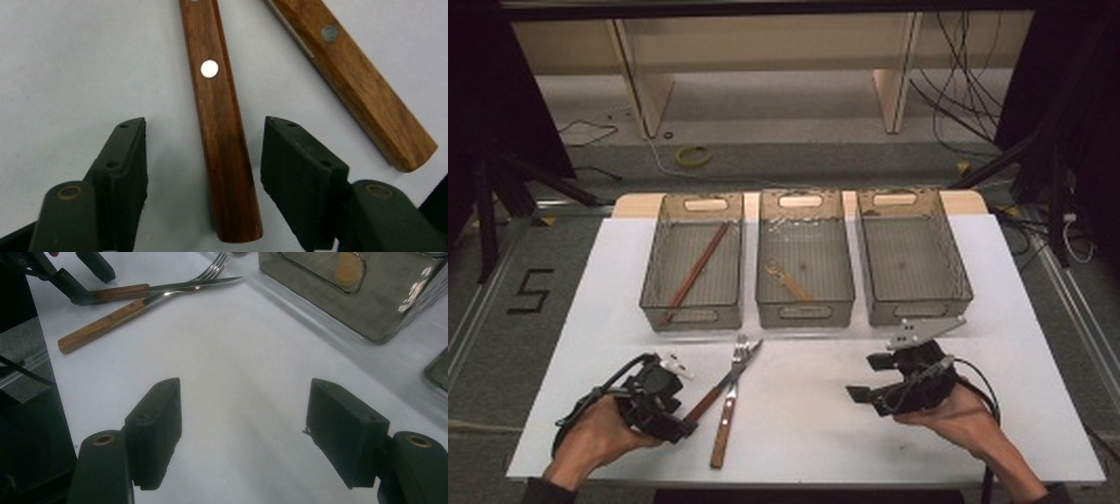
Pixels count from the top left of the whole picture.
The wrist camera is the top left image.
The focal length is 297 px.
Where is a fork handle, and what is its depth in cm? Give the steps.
Position in the image: (342, 59)
Edge pixels: (319, 69), (354, 41)
Apparent size = sqrt((354 - 319)**2 + (69 - 41)**2) = 45 px
Actual size ~ 1.5 cm
Distance = focal length * actual size / apparent size = 297 * 1.5 / 45 = 9.9 cm
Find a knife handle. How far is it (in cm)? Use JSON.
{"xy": [219, 146], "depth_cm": 10.4}
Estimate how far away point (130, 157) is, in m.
0.074
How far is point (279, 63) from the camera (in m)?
0.115
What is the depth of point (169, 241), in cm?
11.0
